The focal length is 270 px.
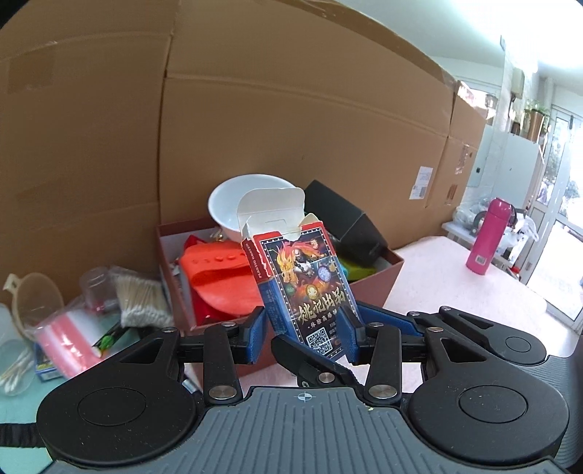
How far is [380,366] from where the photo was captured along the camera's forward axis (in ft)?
0.239

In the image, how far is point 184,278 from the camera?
245 mm

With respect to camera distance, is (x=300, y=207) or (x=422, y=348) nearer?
(x=422, y=348)

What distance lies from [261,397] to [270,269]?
0.084 metres

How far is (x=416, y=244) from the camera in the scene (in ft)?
2.290

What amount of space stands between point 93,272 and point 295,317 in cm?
29.3

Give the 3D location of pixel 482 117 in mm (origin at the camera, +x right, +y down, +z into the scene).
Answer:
(628, -453, 712)

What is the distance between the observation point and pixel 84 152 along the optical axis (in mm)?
218

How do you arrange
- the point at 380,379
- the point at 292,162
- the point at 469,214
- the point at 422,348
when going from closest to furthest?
the point at 380,379 < the point at 422,348 < the point at 292,162 < the point at 469,214

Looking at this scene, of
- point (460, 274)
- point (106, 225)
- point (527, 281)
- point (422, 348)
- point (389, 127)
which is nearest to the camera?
point (422, 348)

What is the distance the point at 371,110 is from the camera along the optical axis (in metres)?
0.428

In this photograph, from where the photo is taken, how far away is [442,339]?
0.086m

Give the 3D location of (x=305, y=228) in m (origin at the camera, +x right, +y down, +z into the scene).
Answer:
(0.002, -0.011, 0.163)

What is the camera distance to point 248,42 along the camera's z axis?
10.36 inches

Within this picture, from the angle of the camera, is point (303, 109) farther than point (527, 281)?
No

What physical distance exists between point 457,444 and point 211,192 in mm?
363

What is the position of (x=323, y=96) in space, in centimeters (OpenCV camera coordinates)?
(3.2, -22.7, 36.3)

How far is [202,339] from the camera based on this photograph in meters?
0.093

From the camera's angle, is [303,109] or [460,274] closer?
[303,109]

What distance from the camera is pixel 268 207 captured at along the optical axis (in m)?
0.160

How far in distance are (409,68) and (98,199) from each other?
1.884 feet

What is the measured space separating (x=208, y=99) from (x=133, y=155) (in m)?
0.111

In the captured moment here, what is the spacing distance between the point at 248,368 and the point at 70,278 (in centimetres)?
26.8
